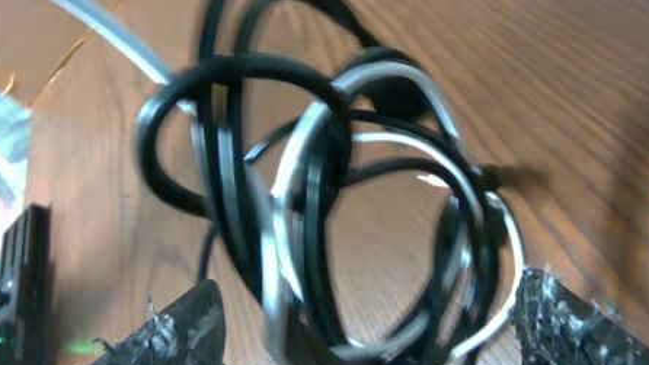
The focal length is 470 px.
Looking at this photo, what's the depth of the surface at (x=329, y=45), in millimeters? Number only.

397

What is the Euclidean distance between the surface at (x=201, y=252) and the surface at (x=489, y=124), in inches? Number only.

9.7

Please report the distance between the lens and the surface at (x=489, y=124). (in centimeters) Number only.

27.0

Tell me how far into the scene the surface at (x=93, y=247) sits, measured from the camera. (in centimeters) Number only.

50.8

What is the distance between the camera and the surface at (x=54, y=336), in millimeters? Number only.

483

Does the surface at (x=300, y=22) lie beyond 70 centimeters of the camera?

no

